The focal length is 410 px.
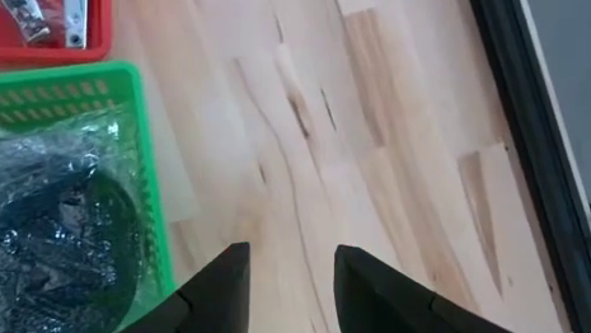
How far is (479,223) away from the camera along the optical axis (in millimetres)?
305

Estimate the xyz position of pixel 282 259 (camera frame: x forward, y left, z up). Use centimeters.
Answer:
(26.6, 0.9, -6.1)

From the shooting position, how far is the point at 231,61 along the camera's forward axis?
264 mm

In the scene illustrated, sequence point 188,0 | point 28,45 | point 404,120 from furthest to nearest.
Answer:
point 404,120, point 188,0, point 28,45

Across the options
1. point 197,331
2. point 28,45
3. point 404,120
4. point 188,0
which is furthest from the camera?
point 404,120

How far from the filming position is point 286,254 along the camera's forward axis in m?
0.267

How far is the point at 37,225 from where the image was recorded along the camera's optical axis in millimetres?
180

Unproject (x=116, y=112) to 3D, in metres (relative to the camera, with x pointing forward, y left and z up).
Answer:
(0.193, 0.087, 0.026)

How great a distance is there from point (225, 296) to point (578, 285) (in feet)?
1.070

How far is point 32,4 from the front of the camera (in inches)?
8.85

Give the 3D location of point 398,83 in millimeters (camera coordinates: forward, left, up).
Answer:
(295, -69, 57)

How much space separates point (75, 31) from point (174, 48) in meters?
0.058

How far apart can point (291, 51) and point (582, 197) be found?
23.1 centimetres

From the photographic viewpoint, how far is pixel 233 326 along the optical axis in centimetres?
7.5

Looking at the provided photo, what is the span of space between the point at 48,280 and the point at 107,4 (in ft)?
0.445

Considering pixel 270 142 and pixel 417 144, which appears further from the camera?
pixel 417 144

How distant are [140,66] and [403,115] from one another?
0.177m

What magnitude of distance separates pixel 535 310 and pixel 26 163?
345 millimetres

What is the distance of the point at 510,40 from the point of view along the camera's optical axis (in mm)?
300

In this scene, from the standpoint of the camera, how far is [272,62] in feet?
0.891

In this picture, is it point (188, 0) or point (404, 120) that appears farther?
point (404, 120)

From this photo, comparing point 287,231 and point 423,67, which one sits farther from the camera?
point 423,67

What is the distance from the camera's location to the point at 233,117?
0.263 m
